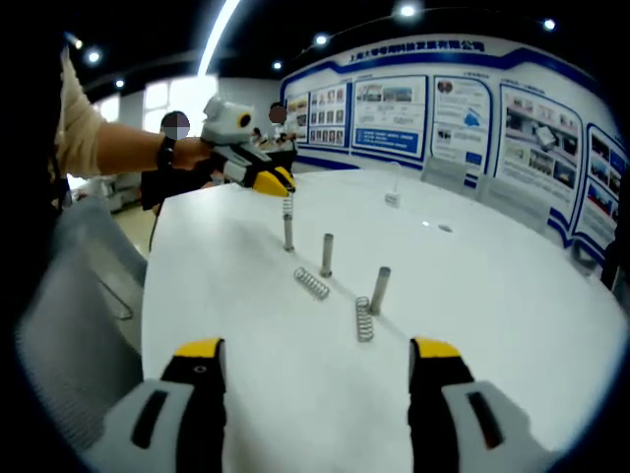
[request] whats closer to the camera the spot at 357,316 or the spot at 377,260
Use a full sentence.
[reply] Between the spot at 357,316 and the spot at 377,260, the one that comes first in depth is the spot at 357,316.
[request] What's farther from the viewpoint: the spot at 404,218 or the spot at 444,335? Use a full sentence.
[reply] When the spot at 404,218 and the spot at 444,335 are compared by camera distance, the farther is the spot at 404,218.
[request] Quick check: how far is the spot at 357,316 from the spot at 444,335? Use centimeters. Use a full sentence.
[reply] As the crow flies, the spot at 357,316 to the spot at 444,335 is 10 cm.
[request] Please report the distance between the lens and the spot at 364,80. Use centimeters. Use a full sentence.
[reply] The camera is separated from the spot at 364,80 by 215 cm.
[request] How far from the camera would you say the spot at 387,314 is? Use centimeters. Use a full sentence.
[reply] The z-distance from the camera to the spot at 387,314 is 21 cm.
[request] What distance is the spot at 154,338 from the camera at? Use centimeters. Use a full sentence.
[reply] In this image, the depth of the spot at 154,338 is roughly 15 cm.
